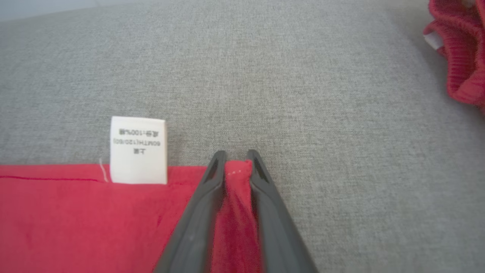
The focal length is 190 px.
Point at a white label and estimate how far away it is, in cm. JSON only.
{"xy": [138, 133], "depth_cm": 8.8}
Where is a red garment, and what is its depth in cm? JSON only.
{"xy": [85, 225], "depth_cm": 9.1}
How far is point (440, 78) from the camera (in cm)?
12.7
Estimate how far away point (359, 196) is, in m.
0.096
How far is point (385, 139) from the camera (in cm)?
10.8
